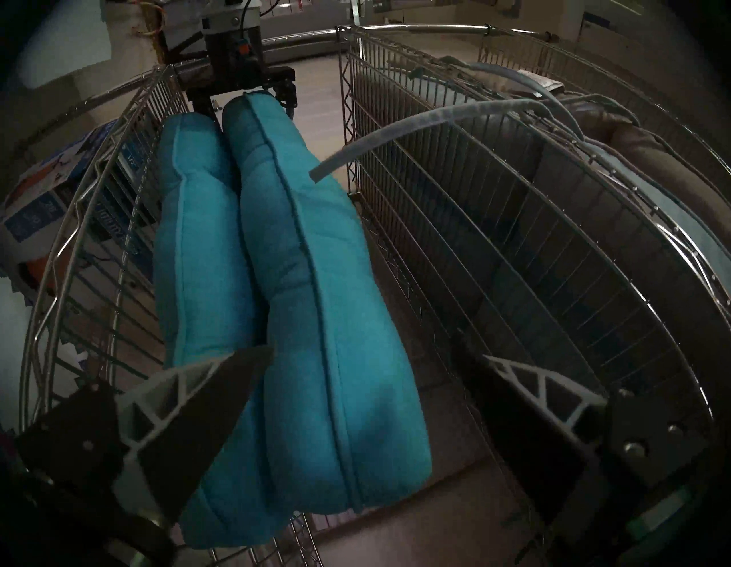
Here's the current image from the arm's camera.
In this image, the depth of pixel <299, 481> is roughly 120 millimetres.
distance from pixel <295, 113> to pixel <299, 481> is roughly 1677 millimetres
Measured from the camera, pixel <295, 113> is 1436 millimetres away.
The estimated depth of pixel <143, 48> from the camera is 1223 millimetres.
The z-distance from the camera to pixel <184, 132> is 299 millimetres.
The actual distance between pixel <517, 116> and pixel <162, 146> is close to 372 millimetres.
